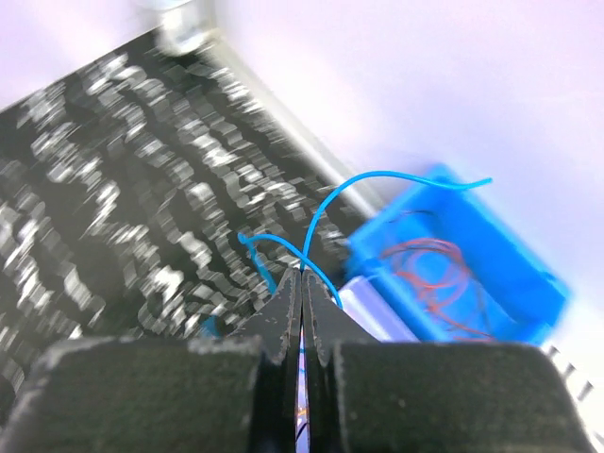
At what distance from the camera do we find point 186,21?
20.66 inches

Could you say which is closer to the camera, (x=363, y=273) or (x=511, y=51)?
(x=511, y=51)

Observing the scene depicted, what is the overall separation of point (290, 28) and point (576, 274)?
1.454 feet

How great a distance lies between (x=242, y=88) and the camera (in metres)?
0.57

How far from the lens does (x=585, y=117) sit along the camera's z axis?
11.23 inches

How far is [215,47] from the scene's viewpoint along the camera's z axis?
596 millimetres

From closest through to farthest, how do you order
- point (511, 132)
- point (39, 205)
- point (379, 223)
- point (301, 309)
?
point (301, 309) → point (511, 132) → point (379, 223) → point (39, 205)

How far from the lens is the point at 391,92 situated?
1.374 feet

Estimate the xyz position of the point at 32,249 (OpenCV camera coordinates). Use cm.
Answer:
(-34.9, 2.4, 46.7)

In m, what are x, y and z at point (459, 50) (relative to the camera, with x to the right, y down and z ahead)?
(0.136, -0.160, 0.325)

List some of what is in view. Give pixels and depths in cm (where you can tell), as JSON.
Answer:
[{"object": "thin blue cable", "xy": [343, 186]}, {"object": "blue bin", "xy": [472, 217], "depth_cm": 43.2}]

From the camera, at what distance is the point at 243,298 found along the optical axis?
1.550ft

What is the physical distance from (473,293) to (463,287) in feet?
0.05

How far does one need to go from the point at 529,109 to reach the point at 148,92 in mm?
505

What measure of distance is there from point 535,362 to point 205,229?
48.9 cm

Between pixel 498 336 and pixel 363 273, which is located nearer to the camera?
pixel 363 273

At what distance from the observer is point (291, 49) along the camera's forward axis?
1.652ft

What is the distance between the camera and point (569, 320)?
1.437ft
